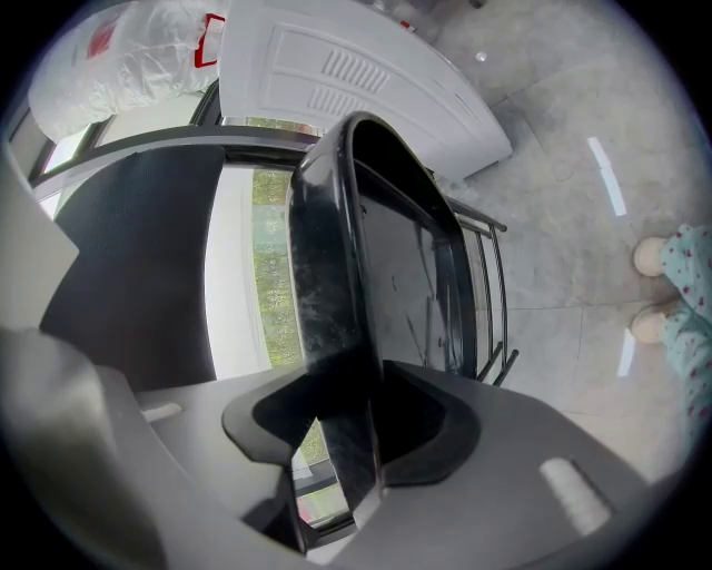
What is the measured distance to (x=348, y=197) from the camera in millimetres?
70

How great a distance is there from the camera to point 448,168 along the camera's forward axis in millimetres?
498

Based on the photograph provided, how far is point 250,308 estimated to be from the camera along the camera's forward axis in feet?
1.939

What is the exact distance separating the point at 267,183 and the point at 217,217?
0.330 m

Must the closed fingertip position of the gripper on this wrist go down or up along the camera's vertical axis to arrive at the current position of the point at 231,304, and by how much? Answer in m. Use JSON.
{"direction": "down", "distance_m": 0.039}

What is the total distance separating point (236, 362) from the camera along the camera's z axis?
0.533m

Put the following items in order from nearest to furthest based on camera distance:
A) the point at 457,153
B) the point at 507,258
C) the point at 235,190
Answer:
the point at 457,153 → the point at 507,258 → the point at 235,190

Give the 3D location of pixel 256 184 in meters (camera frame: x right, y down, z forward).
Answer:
(-0.460, -0.451, 0.662)

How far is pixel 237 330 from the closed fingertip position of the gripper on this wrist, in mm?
643

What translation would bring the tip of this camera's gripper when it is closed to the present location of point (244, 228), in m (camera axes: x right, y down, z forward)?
(-0.444, -0.264, 0.495)

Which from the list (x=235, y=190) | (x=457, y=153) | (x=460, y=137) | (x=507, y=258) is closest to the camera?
(x=460, y=137)

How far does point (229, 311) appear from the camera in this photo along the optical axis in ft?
1.802

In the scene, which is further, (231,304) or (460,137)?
(231,304)

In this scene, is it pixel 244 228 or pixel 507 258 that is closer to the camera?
pixel 507 258

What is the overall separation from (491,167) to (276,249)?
98.0cm

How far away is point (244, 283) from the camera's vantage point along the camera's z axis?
589 millimetres

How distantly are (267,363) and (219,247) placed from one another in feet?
1.632

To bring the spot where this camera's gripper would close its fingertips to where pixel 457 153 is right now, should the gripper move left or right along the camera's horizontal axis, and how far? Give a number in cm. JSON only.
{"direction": "right", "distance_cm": 34.2}

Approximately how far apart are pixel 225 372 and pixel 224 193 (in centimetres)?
73.2

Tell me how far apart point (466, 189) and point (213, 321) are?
3.645ft

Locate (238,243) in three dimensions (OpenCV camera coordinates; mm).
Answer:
(-465, -149, 591)

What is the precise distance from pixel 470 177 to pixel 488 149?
153 millimetres

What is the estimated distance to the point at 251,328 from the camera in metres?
0.584

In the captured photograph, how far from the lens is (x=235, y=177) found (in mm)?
591

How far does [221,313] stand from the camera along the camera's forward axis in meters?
0.533

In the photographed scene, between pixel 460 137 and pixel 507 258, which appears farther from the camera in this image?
pixel 507 258

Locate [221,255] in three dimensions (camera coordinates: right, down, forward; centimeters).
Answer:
(-51.6, -9.7, 55.3)
